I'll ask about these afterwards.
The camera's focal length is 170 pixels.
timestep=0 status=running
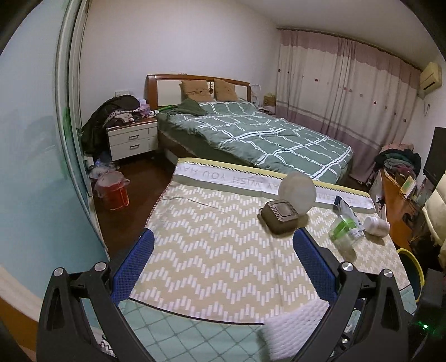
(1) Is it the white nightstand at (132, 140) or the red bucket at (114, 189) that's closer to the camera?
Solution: red bucket
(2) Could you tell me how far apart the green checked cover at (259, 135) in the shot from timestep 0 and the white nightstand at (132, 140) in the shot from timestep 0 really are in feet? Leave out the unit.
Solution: 4.3
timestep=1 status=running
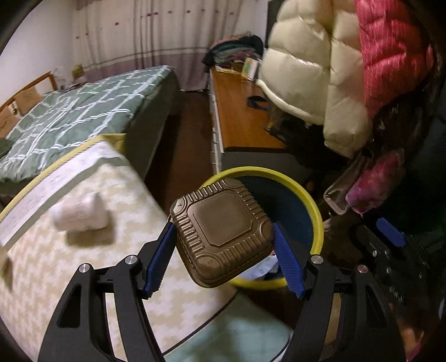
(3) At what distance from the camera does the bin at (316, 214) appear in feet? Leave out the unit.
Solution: 0.9
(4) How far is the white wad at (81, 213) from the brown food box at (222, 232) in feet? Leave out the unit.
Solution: 0.6
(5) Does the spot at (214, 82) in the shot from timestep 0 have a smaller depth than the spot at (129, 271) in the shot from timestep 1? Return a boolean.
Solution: False
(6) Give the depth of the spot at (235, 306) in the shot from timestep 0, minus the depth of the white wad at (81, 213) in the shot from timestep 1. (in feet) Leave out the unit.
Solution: 0.1
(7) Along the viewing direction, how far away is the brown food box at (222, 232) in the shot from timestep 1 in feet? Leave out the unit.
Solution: 0.3
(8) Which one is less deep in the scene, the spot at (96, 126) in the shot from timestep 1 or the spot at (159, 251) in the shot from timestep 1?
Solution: spot at (159, 251) in the shot from timestep 1
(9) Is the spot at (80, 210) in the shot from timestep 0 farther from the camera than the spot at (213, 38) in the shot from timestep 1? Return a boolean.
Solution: False
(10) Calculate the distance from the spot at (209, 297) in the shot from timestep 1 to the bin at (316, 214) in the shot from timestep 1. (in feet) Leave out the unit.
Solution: 0.8
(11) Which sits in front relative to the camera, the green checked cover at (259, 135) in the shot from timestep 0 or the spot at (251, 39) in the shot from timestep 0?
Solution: green checked cover at (259, 135) in the shot from timestep 0
